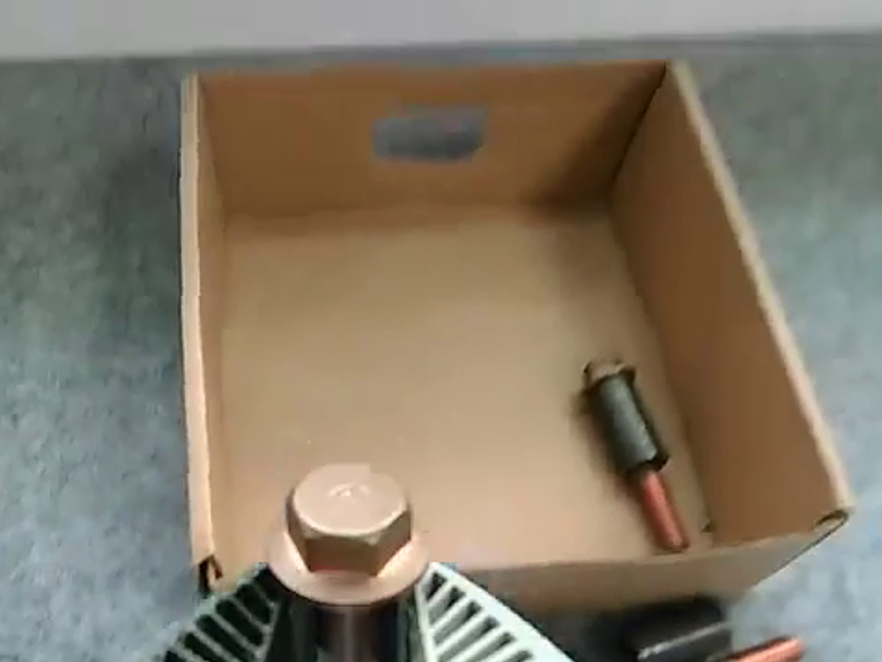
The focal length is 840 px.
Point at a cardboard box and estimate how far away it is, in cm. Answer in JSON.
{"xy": [416, 245], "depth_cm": 33.7}
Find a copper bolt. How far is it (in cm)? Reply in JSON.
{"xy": [766, 661], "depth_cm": 26.3}
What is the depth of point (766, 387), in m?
0.257
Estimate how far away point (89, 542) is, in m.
0.272
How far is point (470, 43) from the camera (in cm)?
40.5
